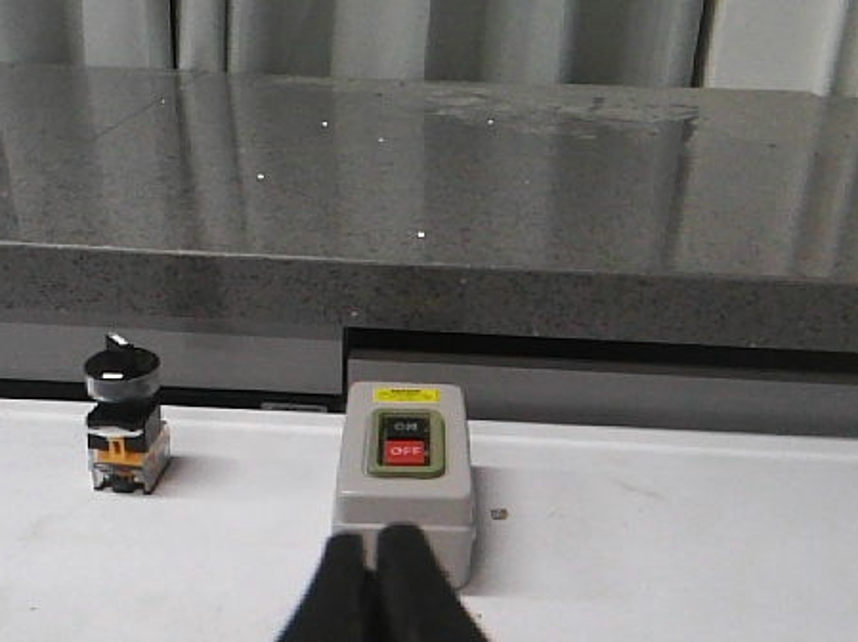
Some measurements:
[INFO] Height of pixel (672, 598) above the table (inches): 0
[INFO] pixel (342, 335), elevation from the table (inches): 2
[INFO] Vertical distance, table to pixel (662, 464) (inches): 0
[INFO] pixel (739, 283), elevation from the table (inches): 4
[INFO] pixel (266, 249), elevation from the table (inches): 4
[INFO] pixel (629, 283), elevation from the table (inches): 4
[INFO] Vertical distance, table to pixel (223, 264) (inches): 4
